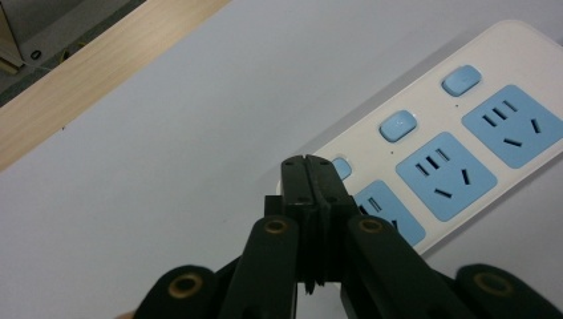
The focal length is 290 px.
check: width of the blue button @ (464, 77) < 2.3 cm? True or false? true
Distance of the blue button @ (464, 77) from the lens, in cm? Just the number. 15
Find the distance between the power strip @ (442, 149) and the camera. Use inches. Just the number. 6
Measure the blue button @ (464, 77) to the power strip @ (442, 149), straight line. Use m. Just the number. 0.04
